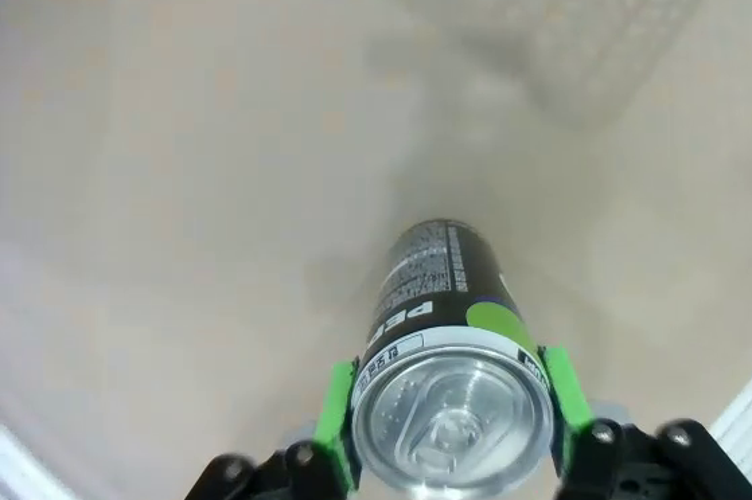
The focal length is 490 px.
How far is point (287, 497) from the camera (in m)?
0.094
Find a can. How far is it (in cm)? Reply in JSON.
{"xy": [452, 406], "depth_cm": 11.7}
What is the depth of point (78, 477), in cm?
27.9
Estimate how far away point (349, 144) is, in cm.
24.0
